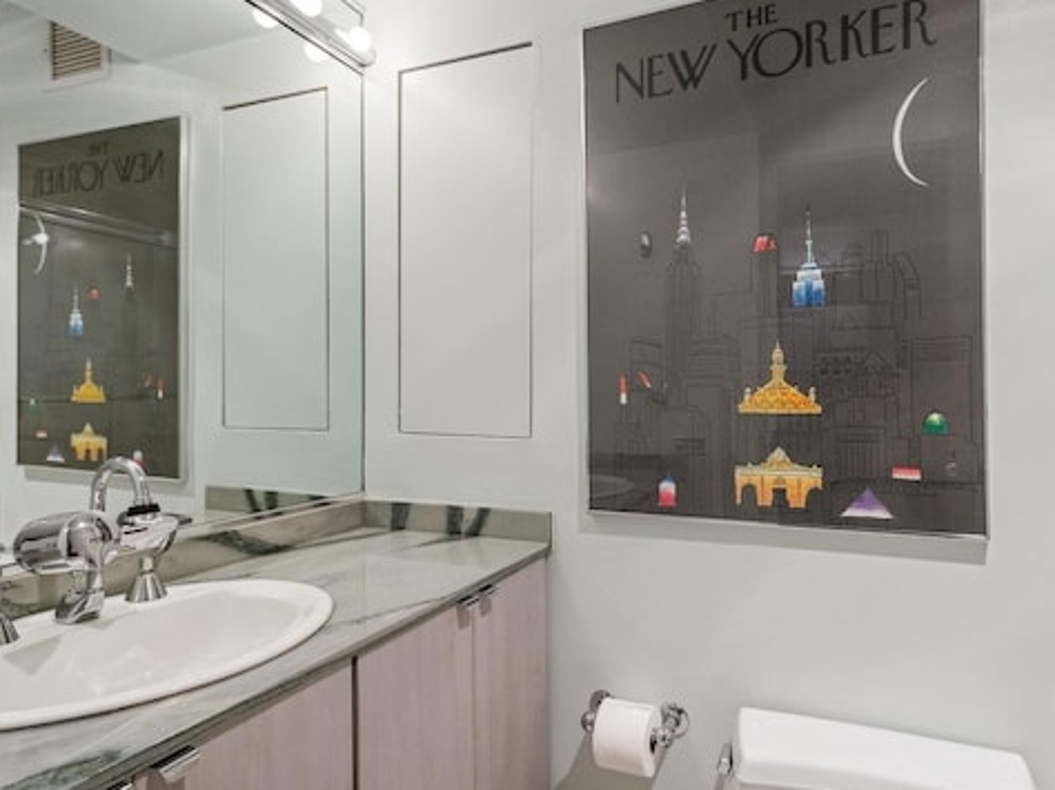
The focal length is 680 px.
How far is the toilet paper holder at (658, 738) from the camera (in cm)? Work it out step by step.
Edge pixels: (583, 711), (687, 729)
True span ~ 22.6 cm
Span in pixels = sqrt((687 - 583)**2 + (729 - 711)**2) = 106 px
Distance = focal length * true span / span in pixels = 680 * 22.6 / 106 = 145.0 cm
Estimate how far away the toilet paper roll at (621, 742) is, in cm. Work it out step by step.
Edge pixels: (625, 699), (626, 774)
True span ~ 15.2 cm
Span in pixels = sqrt((626 - 625)**2 + (774 - 699)**2) = 75 px
Distance = focal length * true span / span in pixels = 680 * 15.2 / 75 = 137.8 cm
